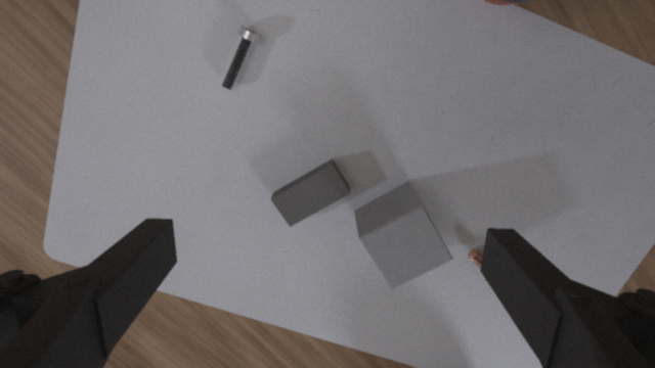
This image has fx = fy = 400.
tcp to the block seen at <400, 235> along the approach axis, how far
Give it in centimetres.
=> around 8.1 cm
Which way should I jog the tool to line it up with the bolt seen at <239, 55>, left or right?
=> left
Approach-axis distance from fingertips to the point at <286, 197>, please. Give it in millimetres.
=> around 106 mm
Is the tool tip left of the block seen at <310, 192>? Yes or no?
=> no
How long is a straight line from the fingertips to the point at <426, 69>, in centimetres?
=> around 13.7 cm
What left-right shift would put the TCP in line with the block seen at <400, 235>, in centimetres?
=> 3.7 cm to the right
